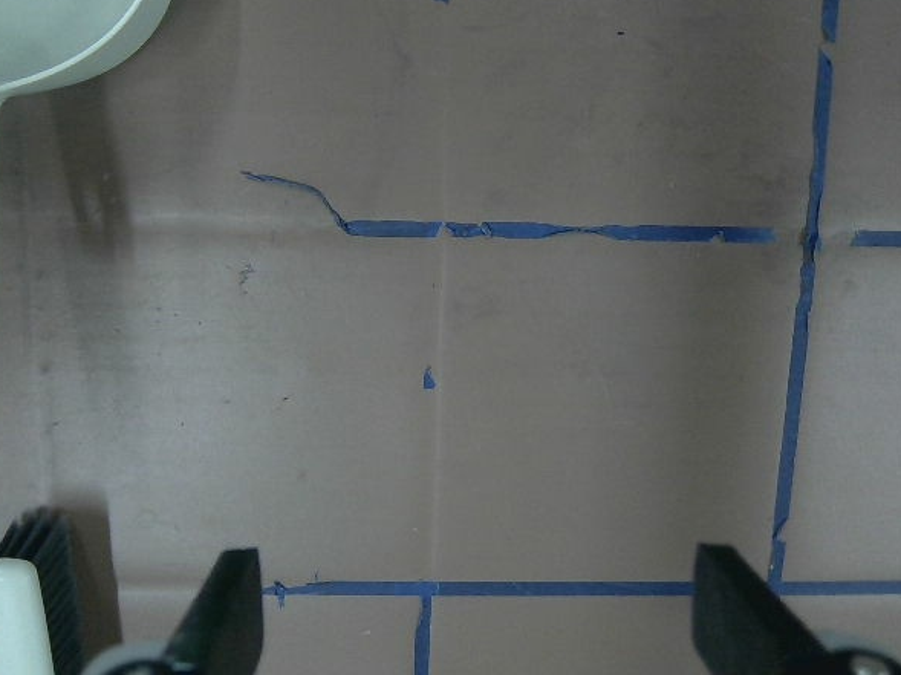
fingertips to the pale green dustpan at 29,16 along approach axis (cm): 27.8
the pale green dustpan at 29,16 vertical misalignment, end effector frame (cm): 19.9 up
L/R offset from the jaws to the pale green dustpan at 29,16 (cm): 24.3 to the left
